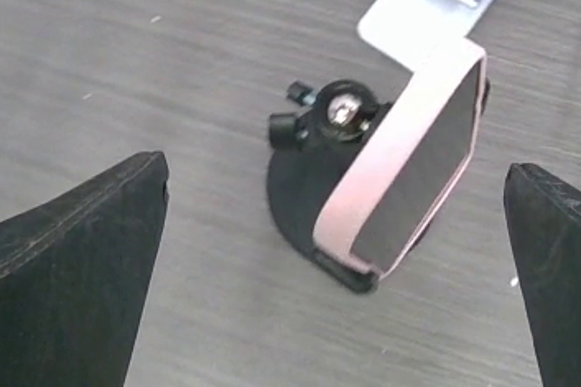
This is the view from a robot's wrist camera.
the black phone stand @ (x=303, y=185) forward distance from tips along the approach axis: 142 mm
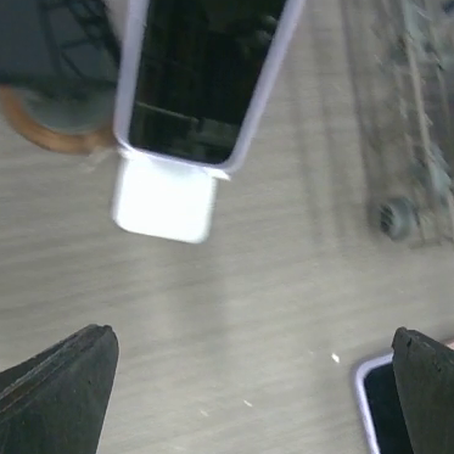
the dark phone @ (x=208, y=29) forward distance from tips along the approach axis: 165 mm
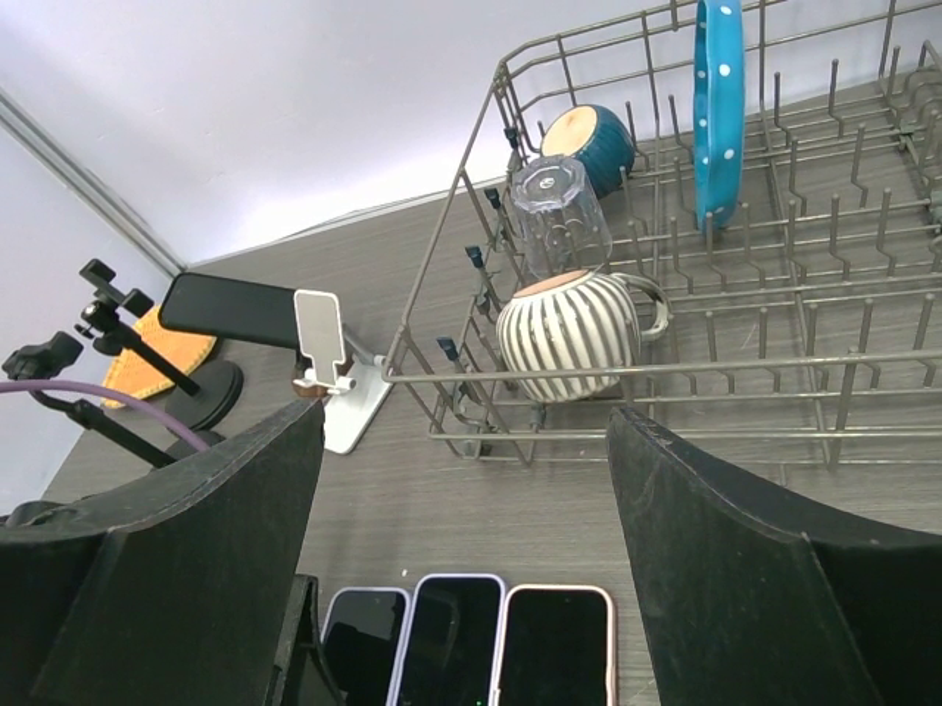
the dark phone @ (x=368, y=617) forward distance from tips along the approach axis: 44 mm
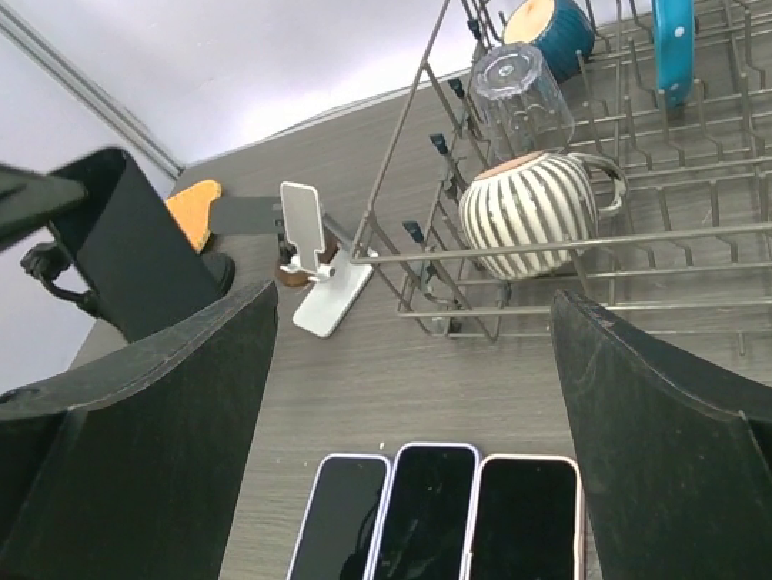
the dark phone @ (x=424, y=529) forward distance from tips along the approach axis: 13 mm
